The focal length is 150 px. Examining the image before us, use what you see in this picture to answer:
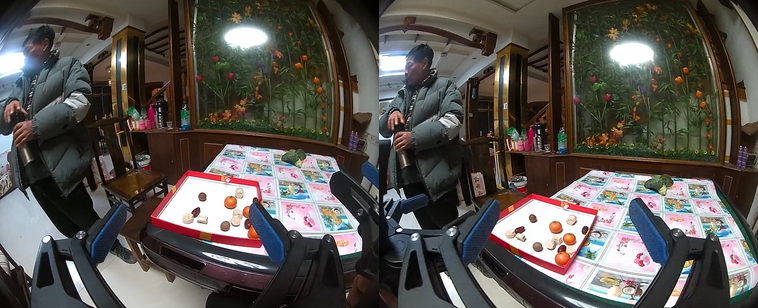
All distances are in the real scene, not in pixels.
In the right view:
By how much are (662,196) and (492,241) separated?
0.665m

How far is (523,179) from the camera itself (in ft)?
6.974

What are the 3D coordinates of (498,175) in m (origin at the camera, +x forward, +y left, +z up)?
(2.179, 1.078, -0.335)

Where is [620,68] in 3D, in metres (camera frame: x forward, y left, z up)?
(1.422, -0.579, 0.929)

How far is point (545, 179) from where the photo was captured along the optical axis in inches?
71.99

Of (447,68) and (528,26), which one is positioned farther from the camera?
(447,68)

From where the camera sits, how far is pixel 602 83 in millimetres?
1553

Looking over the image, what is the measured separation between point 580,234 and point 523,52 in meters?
2.804

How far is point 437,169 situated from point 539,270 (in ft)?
1.973

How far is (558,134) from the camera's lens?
1.791 metres

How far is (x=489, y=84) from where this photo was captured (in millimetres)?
3606

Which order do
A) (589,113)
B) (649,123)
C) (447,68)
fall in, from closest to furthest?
(649,123) < (589,113) < (447,68)

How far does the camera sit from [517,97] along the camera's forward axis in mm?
2282

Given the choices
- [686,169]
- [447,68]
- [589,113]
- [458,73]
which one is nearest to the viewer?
[686,169]

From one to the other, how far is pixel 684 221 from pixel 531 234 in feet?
1.590

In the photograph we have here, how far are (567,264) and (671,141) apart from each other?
60.46 inches

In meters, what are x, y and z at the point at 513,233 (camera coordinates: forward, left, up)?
(0.346, 0.143, -0.208)

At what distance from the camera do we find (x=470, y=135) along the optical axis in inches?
126.18

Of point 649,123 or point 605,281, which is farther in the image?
point 649,123

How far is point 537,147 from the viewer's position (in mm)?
2079

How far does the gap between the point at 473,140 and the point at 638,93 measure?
161.9cm

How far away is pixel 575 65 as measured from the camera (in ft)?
5.452
